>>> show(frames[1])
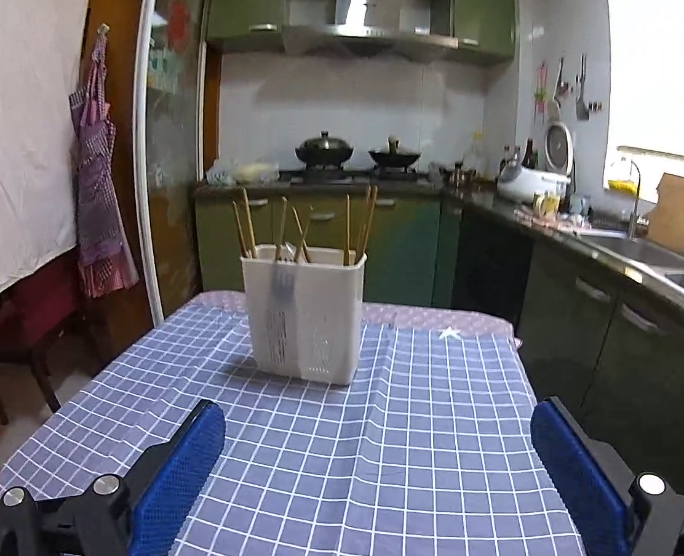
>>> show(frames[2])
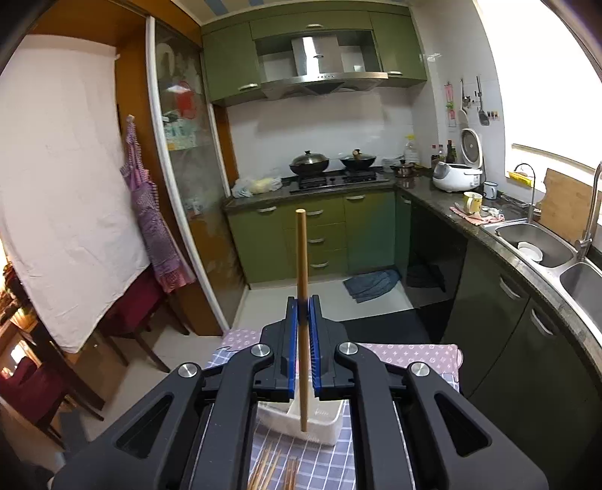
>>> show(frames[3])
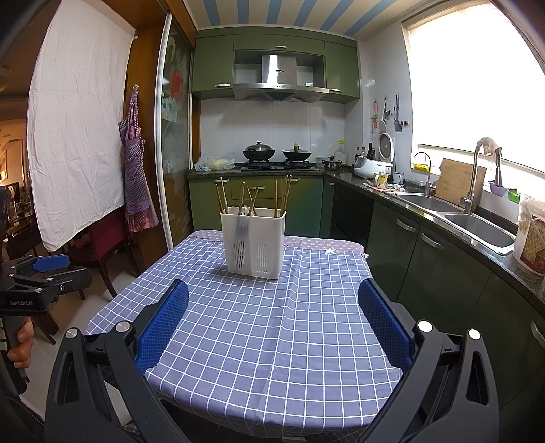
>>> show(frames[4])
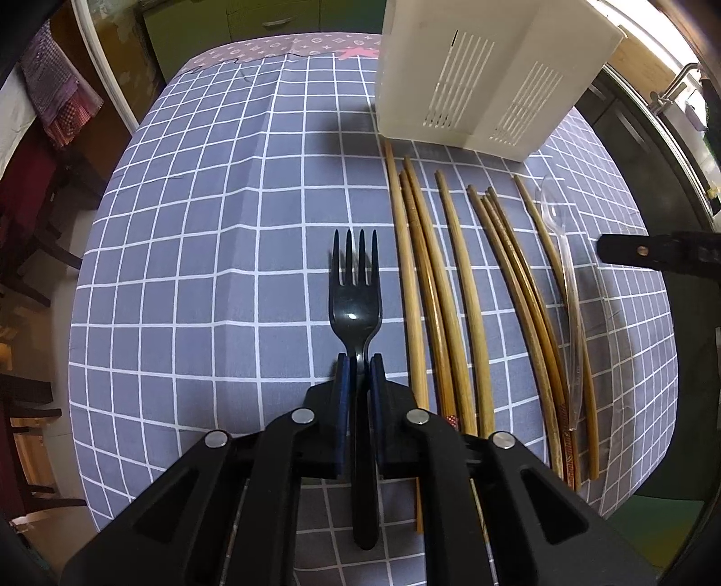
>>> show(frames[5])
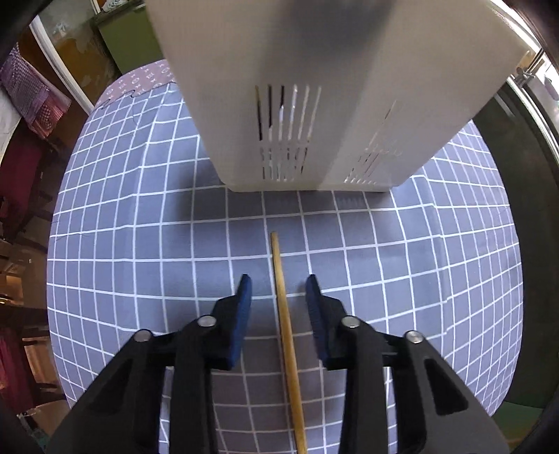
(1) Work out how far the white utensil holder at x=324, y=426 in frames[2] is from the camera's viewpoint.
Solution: Around 9.1 inches.
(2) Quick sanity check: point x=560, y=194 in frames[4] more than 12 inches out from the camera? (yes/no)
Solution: no
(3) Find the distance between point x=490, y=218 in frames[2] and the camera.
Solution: Looks like 30.4 inches.
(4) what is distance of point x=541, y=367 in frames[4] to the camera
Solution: I'd say 5.3 inches.
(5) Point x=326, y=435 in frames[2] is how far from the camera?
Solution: 10.2 inches, roughly.
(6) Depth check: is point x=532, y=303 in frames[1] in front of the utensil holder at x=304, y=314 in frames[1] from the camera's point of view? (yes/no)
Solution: no
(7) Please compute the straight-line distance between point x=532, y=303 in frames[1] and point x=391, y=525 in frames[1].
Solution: Roughly 39.2 inches.
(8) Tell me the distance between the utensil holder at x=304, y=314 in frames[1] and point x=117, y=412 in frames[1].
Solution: 10.7 inches
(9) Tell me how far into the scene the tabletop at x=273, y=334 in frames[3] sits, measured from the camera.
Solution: That's 13.1 inches.
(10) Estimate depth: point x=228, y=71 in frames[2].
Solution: Roughly 52.0 inches.
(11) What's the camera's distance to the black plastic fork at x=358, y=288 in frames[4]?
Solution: Roughly 5.5 inches from the viewpoint.
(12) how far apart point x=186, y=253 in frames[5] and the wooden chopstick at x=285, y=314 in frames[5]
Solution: That's roughly 3.1 inches.
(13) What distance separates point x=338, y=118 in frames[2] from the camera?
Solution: About 71.5 inches.
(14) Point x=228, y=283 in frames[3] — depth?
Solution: It's roughly 18.7 inches from the lens.
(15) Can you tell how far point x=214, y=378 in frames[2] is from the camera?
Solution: I'd estimate 2.7 inches.
